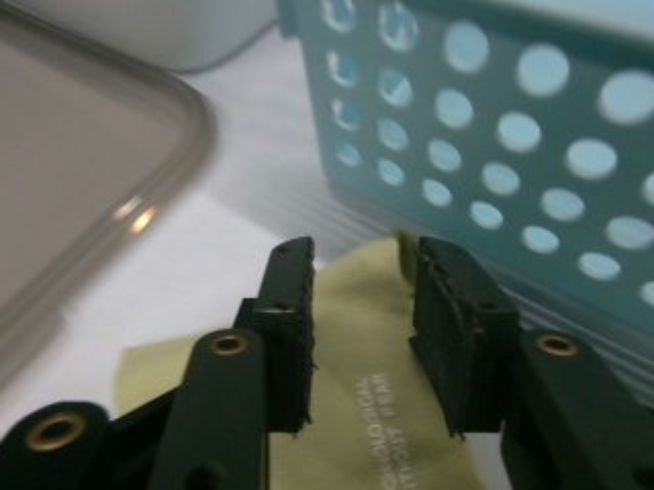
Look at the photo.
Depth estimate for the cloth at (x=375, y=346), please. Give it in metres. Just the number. 0.095
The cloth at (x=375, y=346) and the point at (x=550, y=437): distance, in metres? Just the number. 0.044
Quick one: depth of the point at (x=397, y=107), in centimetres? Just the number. 10.9
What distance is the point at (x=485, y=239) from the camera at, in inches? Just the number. 5.0
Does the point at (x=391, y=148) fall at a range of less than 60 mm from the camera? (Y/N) N
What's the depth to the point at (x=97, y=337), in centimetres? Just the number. 13.2
